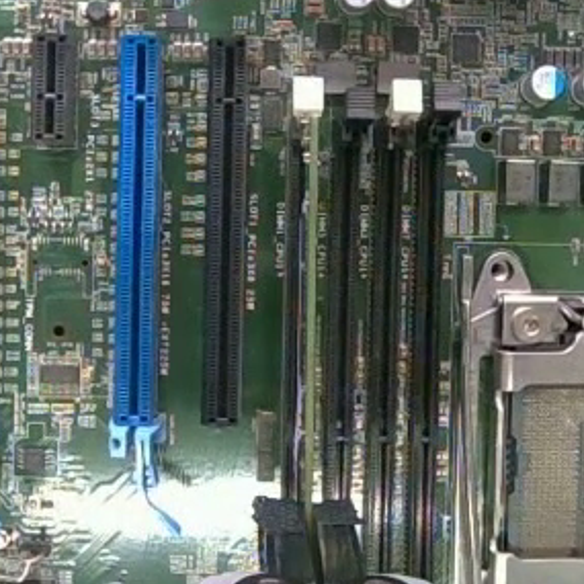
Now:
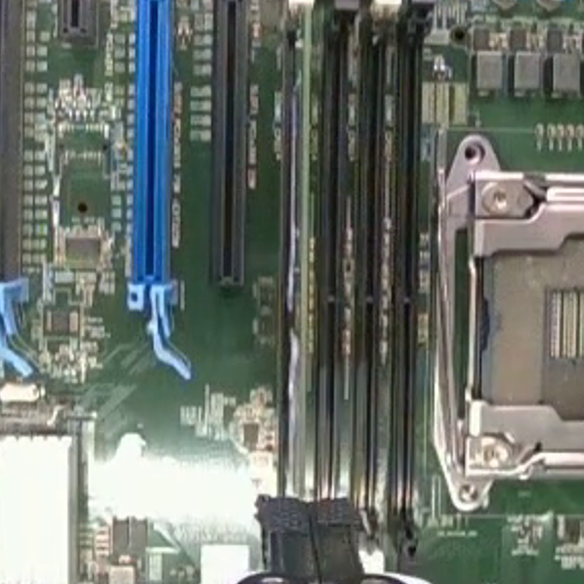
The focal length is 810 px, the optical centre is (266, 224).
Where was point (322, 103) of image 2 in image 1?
[331, 215]
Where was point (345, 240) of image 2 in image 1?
[355, 369]
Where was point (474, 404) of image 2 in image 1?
[500, 556]
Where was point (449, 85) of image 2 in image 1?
[474, 193]
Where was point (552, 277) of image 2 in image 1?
out of view
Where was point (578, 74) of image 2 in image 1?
out of view
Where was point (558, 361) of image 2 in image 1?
out of view
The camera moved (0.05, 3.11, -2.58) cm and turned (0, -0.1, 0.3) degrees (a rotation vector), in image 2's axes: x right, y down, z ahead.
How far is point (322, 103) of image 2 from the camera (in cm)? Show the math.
In image 1: (331, 215)
Lens distortion: small
Without the rotation = (331, 215) rotated by (0, 0.1, -0.3) degrees = (332, 215)
Parallax in y = 215 − 103 = 112 px
Pixels from centre = 215 − 224 = -9 px
Depth = (focal length × move down − pixels from centre × move ahead) ÷ parallax = (810 × 3.11 − (-9) × (-2.58)) ÷ 112 = (2519.1 − 23.22) ÷ 112 = 2495.88 ÷ 112 = 22.3 cm
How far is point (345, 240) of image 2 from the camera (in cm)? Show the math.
In image 1: (355, 369)
Lens distortion: small
Without the rotation = (355, 369) rotated by (0, 0.1, -0.3) degrees = (357, 369)
Parallax in y = 369 − 240 = 129 px
Pixels from centre = 369 − 224 = 145 px
Depth = (focal length × move down − pixels from centre × move ahead) ÷ parallax = (810 × 3.11 − 145 × (-2.58)) ÷ 129 = (2519.1 − (-374.1)) ÷ 129 = 2893.2 ÷ 129 = 22.4 cm
